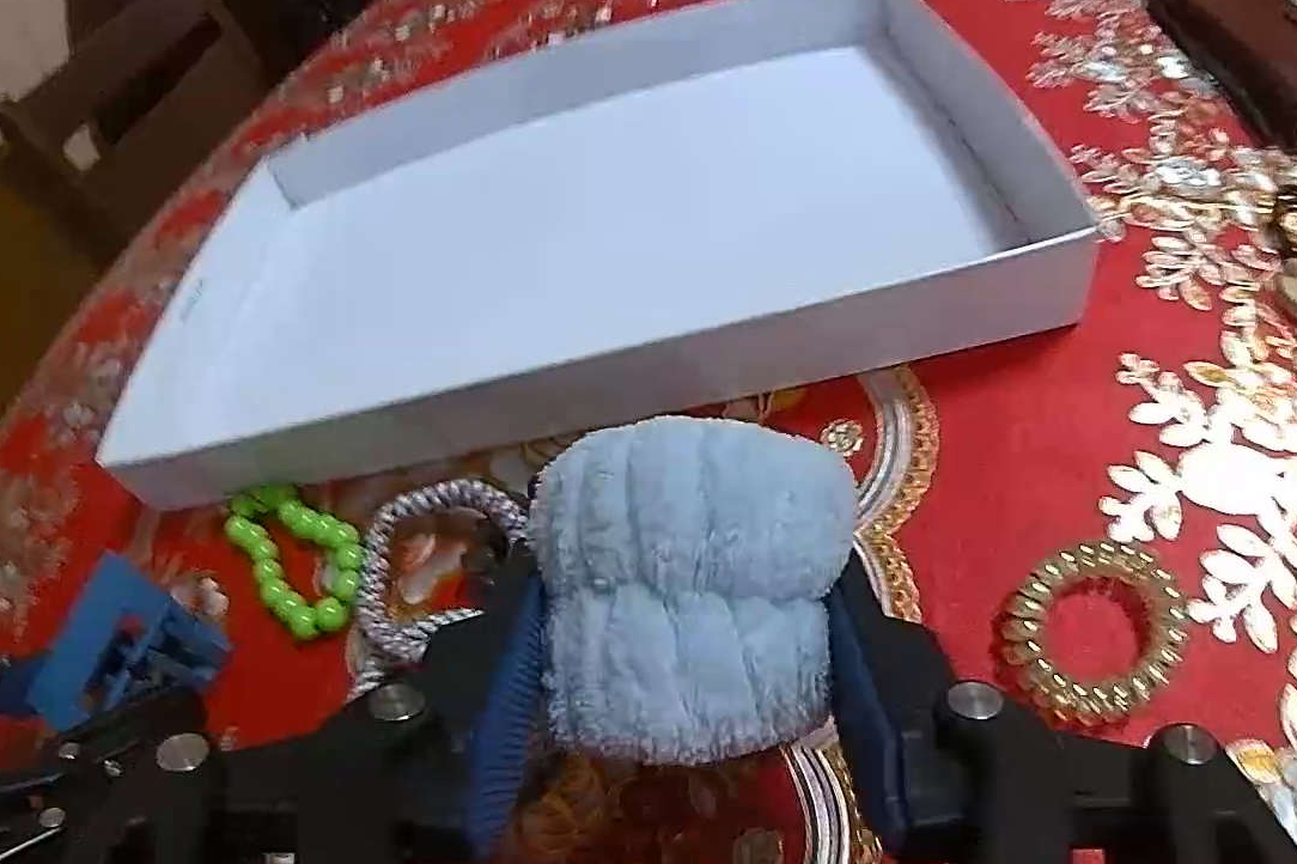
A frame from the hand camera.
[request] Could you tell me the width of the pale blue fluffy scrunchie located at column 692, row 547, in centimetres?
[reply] Around 4.1 cm
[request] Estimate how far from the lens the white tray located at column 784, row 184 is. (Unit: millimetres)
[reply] Around 256 mm
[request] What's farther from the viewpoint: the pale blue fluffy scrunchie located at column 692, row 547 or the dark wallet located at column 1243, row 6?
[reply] The dark wallet
